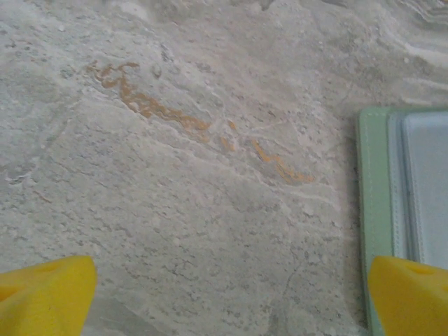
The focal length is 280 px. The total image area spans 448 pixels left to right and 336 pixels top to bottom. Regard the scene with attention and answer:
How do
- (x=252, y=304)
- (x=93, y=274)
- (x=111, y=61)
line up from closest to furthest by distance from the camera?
(x=93, y=274) < (x=252, y=304) < (x=111, y=61)

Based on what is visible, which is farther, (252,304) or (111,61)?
(111,61)

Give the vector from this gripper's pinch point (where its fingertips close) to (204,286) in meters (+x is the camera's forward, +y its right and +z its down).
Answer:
(0.029, -0.011, 0.018)

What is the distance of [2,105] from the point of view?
142 mm

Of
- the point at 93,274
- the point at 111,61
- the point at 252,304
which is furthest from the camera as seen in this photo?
the point at 111,61

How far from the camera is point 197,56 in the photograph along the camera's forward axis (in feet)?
0.451

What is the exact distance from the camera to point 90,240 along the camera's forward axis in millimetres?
129

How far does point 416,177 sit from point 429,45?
6.4 cm

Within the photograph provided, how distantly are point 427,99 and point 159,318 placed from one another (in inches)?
6.24

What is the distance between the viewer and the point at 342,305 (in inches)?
4.61

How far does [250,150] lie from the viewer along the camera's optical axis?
129 millimetres

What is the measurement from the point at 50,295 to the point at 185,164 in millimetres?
73

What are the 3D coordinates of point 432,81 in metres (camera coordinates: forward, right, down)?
(0.127, 0.096, -0.040)

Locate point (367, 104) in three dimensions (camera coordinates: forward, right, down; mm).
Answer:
(128, 66, -30)

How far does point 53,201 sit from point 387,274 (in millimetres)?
144

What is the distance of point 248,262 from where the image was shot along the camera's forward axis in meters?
0.122

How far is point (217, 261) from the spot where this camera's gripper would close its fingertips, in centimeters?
3.2

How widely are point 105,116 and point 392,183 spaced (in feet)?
0.457

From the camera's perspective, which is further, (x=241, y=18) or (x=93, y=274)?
(x=241, y=18)

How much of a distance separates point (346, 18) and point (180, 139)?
0.332 ft

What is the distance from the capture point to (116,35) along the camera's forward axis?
14.2 centimetres

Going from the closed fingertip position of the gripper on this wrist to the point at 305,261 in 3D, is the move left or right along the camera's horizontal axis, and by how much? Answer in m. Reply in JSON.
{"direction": "right", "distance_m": 0.033}

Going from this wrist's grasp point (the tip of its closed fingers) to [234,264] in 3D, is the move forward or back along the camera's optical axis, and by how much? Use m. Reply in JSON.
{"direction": "forward", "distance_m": 0.030}

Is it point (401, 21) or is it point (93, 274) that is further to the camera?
point (401, 21)

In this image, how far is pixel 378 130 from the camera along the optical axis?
0.126m

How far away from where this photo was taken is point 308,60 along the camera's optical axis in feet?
0.437

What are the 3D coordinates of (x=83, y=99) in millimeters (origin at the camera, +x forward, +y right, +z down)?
(139, -74, -35)
